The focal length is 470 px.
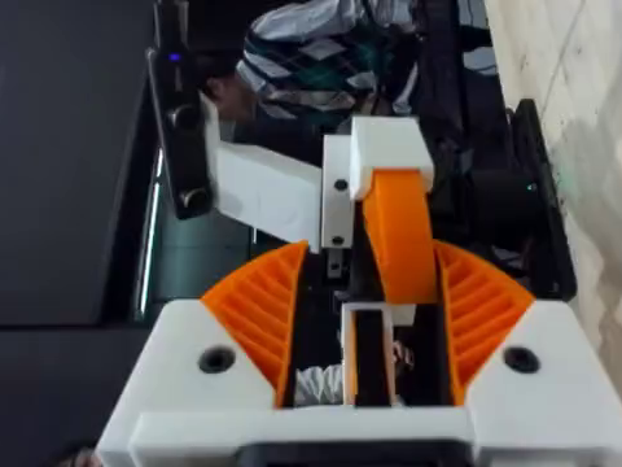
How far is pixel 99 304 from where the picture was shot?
95.57 inches

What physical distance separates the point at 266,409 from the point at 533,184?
36.8 centimetres

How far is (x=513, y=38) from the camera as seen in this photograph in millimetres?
492

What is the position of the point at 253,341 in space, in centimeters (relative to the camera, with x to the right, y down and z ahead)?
(-1.5, 2.9, 12.9)

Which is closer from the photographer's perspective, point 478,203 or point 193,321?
point 193,321

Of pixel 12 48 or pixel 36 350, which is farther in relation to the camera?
pixel 12 48

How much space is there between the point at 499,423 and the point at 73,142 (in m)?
3.105

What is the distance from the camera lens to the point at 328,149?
0.845 feet

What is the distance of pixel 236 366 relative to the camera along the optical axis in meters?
0.117

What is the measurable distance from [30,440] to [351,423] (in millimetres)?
2538

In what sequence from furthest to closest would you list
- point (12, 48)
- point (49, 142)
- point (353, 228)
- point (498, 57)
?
point (12, 48) → point (49, 142) → point (498, 57) → point (353, 228)

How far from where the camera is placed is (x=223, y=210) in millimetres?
361

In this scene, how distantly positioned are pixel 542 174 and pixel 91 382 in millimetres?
2305

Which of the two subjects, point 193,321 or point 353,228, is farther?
point 353,228

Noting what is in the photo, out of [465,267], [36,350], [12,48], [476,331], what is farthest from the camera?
[12,48]

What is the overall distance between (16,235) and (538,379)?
9.714ft

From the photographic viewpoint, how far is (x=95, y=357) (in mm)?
2284

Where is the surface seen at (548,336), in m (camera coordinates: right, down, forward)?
(0.062, 0.027, 0.118)

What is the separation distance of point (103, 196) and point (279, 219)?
2.588 metres

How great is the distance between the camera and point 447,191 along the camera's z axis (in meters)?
0.387

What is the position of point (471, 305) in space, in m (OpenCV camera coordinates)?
(0.048, 0.021, 0.137)

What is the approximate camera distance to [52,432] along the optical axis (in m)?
2.171

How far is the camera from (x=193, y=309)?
138mm
